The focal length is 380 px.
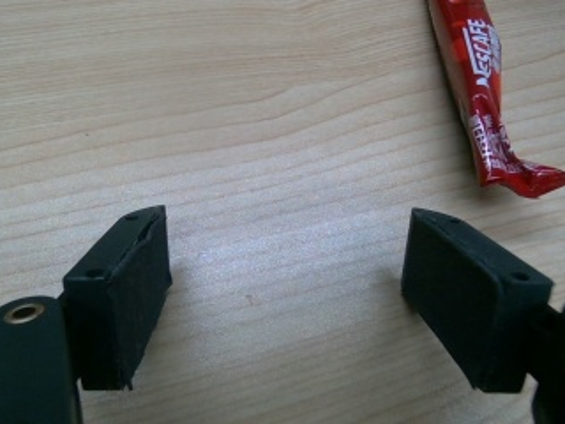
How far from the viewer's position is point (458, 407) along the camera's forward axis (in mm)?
96

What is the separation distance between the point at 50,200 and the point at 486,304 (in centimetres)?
11.8

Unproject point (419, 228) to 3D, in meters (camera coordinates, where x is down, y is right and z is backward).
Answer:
(0.004, 0.030, -0.088)

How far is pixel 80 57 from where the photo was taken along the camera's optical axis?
0.476ft

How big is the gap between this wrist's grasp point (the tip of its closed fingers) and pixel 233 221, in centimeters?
1.6

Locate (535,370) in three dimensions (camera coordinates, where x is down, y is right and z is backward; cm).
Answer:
(2.6, 4.2, -6.7)

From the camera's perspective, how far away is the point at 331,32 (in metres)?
0.164

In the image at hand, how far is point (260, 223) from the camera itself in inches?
4.58

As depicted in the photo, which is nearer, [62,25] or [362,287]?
[362,287]

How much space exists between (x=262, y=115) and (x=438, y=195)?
65mm

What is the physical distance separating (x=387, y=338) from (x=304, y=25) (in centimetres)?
13.0

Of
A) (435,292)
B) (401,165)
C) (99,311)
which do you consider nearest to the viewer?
(99,311)

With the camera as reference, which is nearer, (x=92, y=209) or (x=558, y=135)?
(x=92, y=209)

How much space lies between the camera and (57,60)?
143 millimetres

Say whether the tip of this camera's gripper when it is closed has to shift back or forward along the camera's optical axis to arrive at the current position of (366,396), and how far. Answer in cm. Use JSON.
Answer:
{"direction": "back", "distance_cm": 1.8}

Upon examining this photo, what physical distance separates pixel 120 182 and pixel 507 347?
0.108m

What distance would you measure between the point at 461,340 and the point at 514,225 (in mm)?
64

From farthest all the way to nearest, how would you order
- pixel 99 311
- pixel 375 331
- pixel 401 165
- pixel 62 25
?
1. pixel 62 25
2. pixel 401 165
3. pixel 375 331
4. pixel 99 311

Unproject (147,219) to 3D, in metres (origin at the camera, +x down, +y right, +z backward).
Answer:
(0.002, -0.030, -0.082)

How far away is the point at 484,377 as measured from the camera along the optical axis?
0.231 ft

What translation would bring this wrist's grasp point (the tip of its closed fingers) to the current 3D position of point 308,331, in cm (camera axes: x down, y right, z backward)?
(2.5, 0.6, 1.1)

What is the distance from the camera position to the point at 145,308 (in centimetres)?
7.6

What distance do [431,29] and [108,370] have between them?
17.7cm

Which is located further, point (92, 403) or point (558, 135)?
point (558, 135)

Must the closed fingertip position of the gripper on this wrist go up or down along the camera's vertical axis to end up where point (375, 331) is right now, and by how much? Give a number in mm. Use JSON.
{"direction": "down", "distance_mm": 25}

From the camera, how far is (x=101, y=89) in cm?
13.7

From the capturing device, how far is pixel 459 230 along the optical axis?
8.2 centimetres
